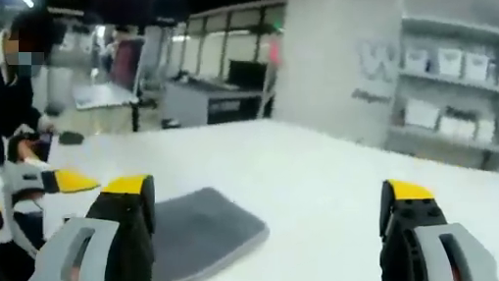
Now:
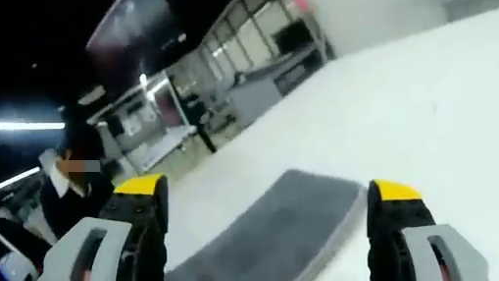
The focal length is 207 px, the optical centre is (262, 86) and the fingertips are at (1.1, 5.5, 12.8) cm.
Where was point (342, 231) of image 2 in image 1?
[242, 249]
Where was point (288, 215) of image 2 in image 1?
[206, 221]
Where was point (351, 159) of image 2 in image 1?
[262, 205]
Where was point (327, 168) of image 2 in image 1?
[243, 202]
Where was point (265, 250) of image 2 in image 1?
[181, 239]
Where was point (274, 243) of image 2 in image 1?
[190, 237]
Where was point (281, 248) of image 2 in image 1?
[196, 243]
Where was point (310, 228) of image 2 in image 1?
[222, 237]
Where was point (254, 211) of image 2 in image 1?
[173, 205]
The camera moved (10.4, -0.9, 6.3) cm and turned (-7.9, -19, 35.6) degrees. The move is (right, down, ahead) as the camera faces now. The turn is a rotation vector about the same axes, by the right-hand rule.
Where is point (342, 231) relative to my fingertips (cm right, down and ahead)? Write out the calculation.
Same point in image 1: (242, 249)
Lens distortion: too large to triangulate
Depth ≈ 19.1 cm
Right of the camera ≈ 9.6 cm
Down from the camera ≈ 17.3 cm
Offset = (right, down, depth) - fingertips = (9.6, 17.3, 19.1) - (1.1, 5.5, 12.8) = (8.5, 11.8, 6.3) cm
Between the fingers? no
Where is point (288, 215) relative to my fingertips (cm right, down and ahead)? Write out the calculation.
Same point in image 1: (206, 221)
Lens distortion: large, but it has little effect on this depth
Without the rotation = (206, 221) rotated by (7.9, 19, -35.6) degrees = (349, 175)
Disparity in x = 349 - 288 = 61 px
Pixels from centre = 349 - 262 = 87 px
Depth = (focal length × move right - pixels from centre × move ahead) / disparity = (207 × 10.4 - 87 × 6.3) / 61 = (2152.8 - 548.1) / 61 = 1604.7 / 61 = 26.3 cm
Right of the camera ≈ 3.8 cm
Down from the camera ≈ 19.1 cm
Offset = (right, down, depth) - fingertips = (3.8, 19.1, 26.3) - (1.1, 5.5, 12.8) = (2.7, 13.6, 13.5) cm
Between the fingers? no
